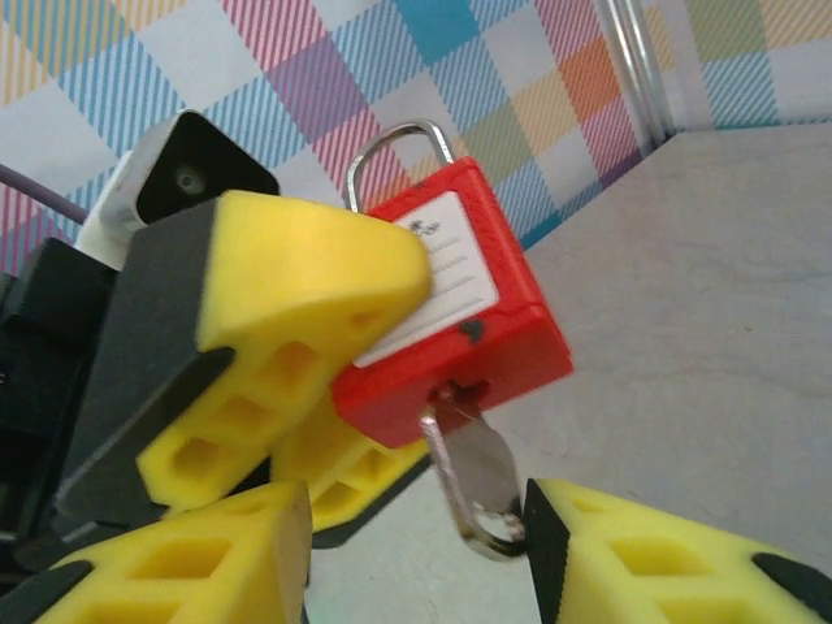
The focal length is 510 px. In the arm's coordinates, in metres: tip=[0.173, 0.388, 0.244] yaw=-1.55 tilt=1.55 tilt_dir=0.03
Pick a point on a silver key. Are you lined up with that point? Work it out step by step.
Silver key: pixel (471, 475)
Going straight down, the gripper lands at: (418, 506)
Gap right in the image ≈ 0.014 m
Gap up in the image ≈ -0.005 m (as if seen from straight overhead; perspective puts the point's pixel above the landing spot)
Image right, in the arm's axes = (cos(yaw), sin(yaw)) = (cos(-1.55), sin(-1.55)) = (0.021, -1.000)
Image up, in the arm's axes = (-sin(yaw), cos(yaw)) = (1.000, 0.021)
Move = gap right · image right + gap up · image up = 0.014 · (0.021, -1.000) + (-0.005) · (1.000, 0.021) = (-0.005, -0.014) m
Goal = tip + move = (0.173, 0.388) + (-0.005, -0.014) = (0.168, 0.374) m
Distance to move = √((-0.005)² + (-0.014)²) = 0.015 m
Lined up (within 0.02 m)? 0.015 < 0.02, so yes
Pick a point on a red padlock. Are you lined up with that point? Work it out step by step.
Red padlock: pixel (455, 325)
Going straight down, the gripper lands at: (418, 506)
Gap right in the image ≈ 0.022 m
Gap up in the image ≈ 0.007 m
Image right, in the arm's axes = (cos(yaw), sin(yaw)) = (cos(-1.55), sin(-1.55)) = (0.021, -1.000)
Image up, in the arm's axes = (-sin(yaw), cos(yaw)) = (1.000, 0.021)
Move = gap right · image right + gap up · image up = 0.022 · (0.021, -1.000) + 0.007 · (1.000, 0.021) = (0.007, -0.022) m
Goal = tip + move = (0.173, 0.388) + (0.007, -0.022) = (0.180, 0.366) m
Distance to move = √(0.007² + (-0.022)²) = 0.023 m
Lined up (within 0.02 m)? 0.023 ≥ 0.02, so no
